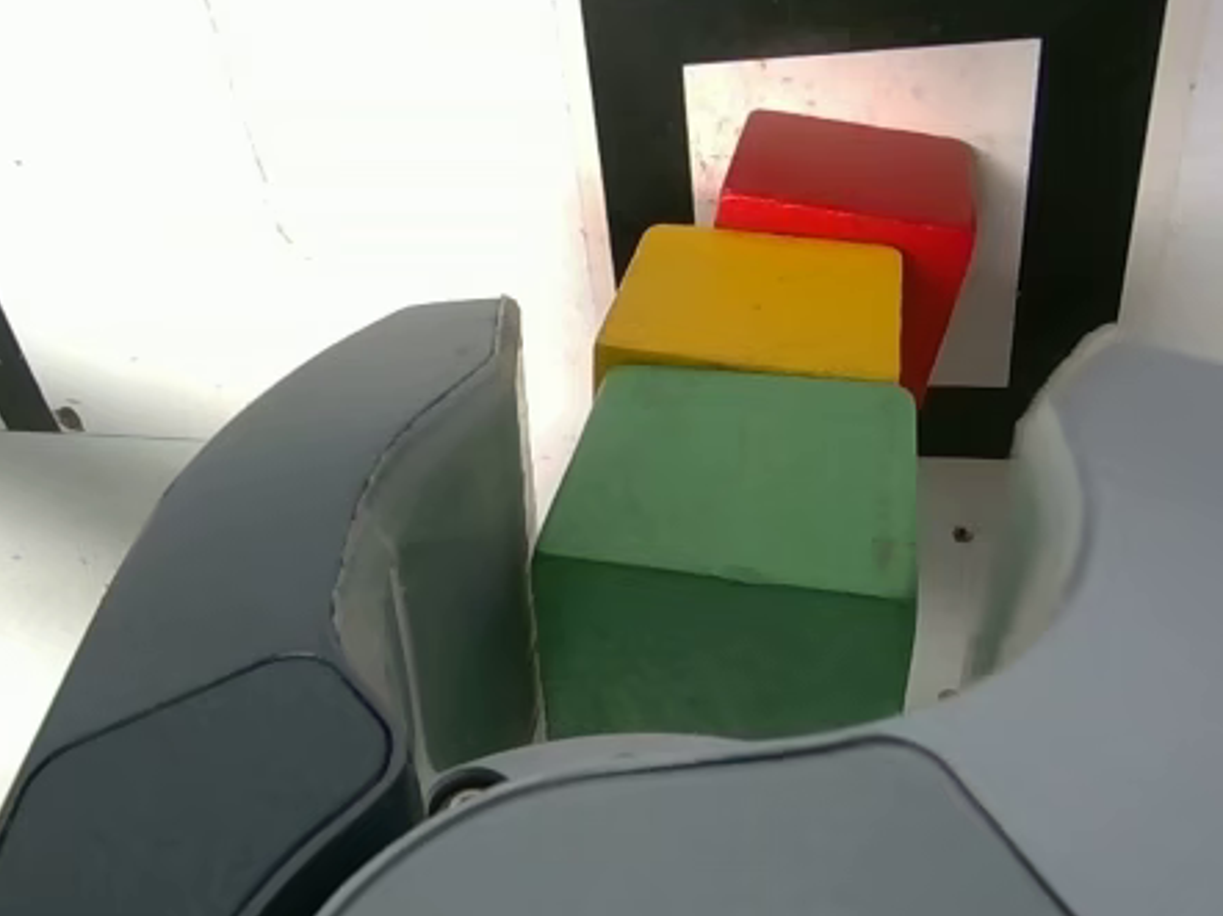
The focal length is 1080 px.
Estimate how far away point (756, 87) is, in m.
0.20
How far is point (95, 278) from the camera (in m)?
0.27
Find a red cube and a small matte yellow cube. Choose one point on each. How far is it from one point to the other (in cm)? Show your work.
Red cube: pixel (809, 175), depth ≈ 17.9 cm
Small matte yellow cube: pixel (742, 300), depth ≈ 15.6 cm
Offset in the image plane ≈ 2.8 cm
Depth offset = 17.9 − 15.6 = 2.3 cm
Straight-line distance = √(offset in the image plane² + depth offset²) = √(2.8² + 2.3²) = 3.6 cm
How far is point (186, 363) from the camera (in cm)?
28.1
